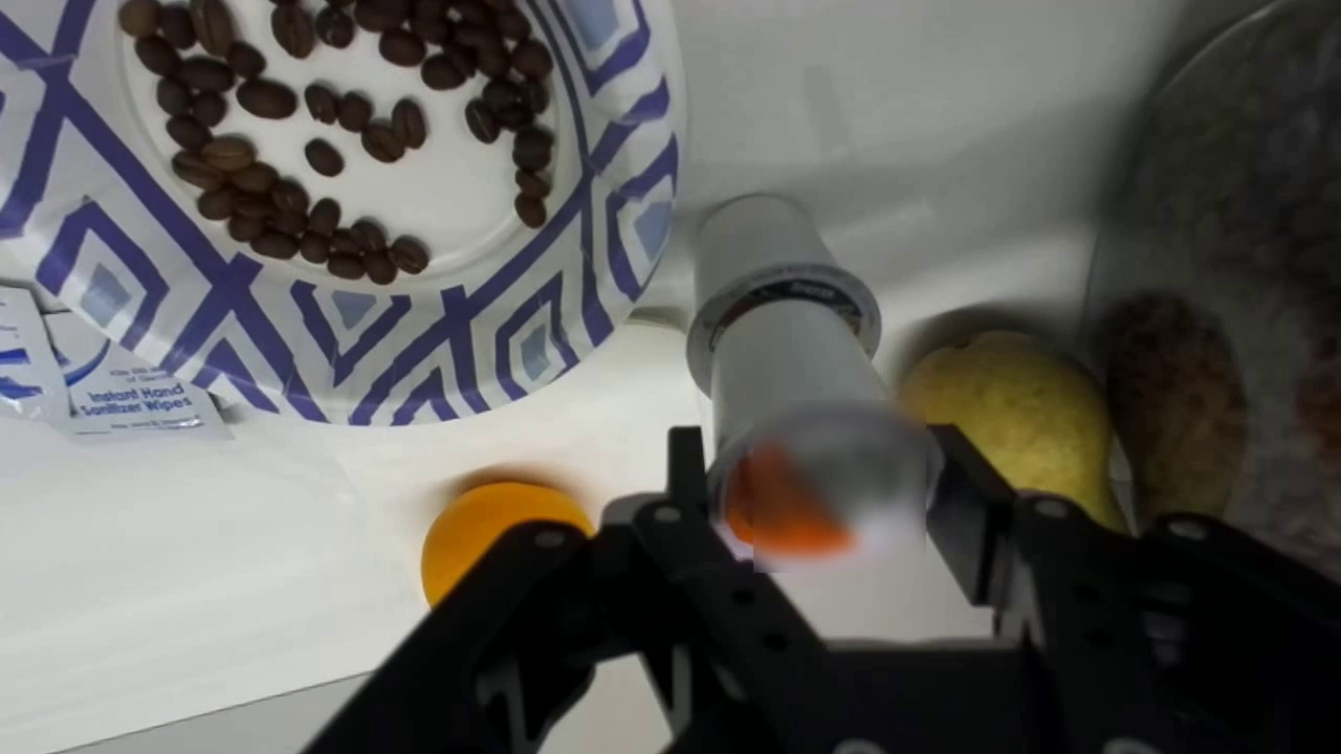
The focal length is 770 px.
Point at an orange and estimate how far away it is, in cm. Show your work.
Position in the image: (505, 504)
Edge pixels: (421, 561), (567, 496)
Apparent size = sqrt((567 - 421)**2 + (561 - 496)**2) = 160 px
True size ~ 5.3 cm
Depth = focal length * true size / apparent size = 770 * 5.3 / 160 = 25.5 cm
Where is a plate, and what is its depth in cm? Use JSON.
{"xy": [425, 349], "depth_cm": 21.4}
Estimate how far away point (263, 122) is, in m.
0.189
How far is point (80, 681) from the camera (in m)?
0.350
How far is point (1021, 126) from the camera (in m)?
0.210
